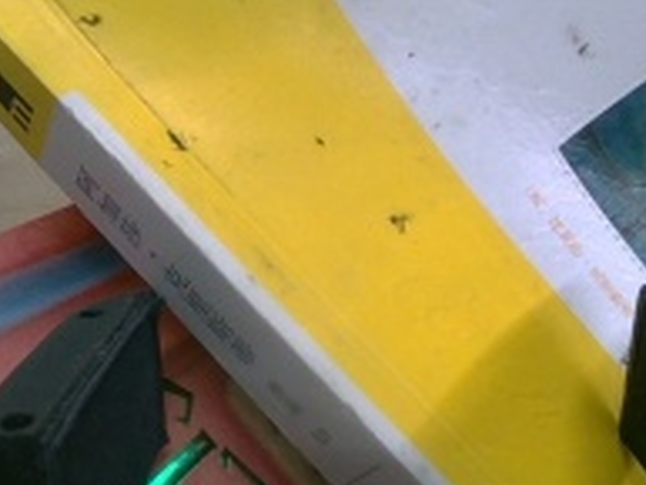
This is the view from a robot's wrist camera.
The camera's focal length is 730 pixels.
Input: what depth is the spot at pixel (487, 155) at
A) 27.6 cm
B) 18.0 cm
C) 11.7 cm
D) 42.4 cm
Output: C
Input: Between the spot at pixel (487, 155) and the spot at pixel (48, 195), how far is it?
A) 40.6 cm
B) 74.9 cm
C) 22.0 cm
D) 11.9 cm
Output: D
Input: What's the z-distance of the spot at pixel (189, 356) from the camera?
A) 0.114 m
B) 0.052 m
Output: A
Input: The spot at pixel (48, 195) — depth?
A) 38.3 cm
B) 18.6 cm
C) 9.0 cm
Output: B
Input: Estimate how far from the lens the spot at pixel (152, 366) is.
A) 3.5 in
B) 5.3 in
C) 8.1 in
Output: A
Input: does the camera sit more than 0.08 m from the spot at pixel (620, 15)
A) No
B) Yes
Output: B
